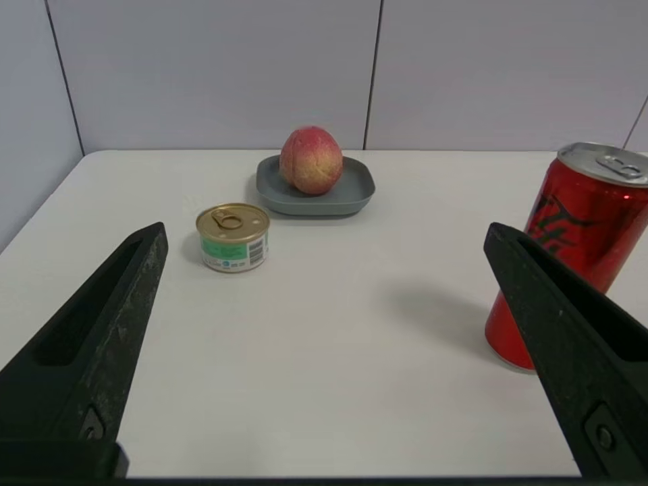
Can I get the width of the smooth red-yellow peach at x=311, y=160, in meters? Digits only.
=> 0.071
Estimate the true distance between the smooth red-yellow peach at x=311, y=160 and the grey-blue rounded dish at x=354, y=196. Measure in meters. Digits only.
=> 0.068
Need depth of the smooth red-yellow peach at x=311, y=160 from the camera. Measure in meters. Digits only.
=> 0.470
